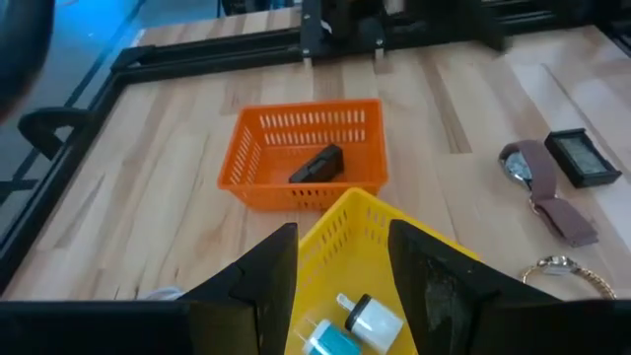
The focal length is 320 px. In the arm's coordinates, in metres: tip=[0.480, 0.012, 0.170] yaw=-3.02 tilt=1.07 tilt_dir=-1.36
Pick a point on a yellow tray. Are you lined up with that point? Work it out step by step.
Yellow tray: at (342, 247)
Going straight down, the gripper lands at: (367, 346)
Gap right in the image ≈ -0.016 m
Gap up in the image ≈ 0.087 m
Image right, in the arm's axes = (cos(yaw), sin(yaw)) = (cos(-3.02), sin(-3.02)) = (-0.993, -0.121)
Image up, in the arm's axes = (-sin(yaw), cos(yaw)) = (0.121, -0.993)
Move = gap right × image right + gap up × image up = -0.016 × (-0.993, -0.121) + 0.087 × (0.121, -0.993) = (0.026, -0.084) m
Target = tip + move = (0.480, 0.012) + (0.026, -0.084) = (0.506, -0.072) m
Length of the move = √(0.026² + (-0.084)²) = 0.088 m
Lined up (within 0.02 m)? 0.088 ≥ 0.02, so no
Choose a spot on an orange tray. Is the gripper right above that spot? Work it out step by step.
Orange tray: at (283, 132)
Going straight down, the gripper lands at: (367, 346)
Gap right in the image ≈ -0.075 m
Gap up in the image ≈ 0.228 m
Image right, in the arm's axes = (cos(yaw), sin(yaw)) = (cos(-3.02), sin(-3.02)) = (-0.993, -0.121)
Image up, in the arm's axes = (-sin(yaw), cos(yaw)) = (0.121, -0.993)
Move = gap right × image right + gap up × image up = -0.075 × (-0.993, -0.121) + 0.228 × (0.121, -0.993) = (0.102, -0.217) m
Target = tip + move = (0.480, 0.012) + (0.102, -0.217) = (0.582, -0.205) m
Length of the move = √(0.102² + (-0.217)²) = 0.240 m
Lined up (within 0.02 m)? 0.240 ≥ 0.02, so no
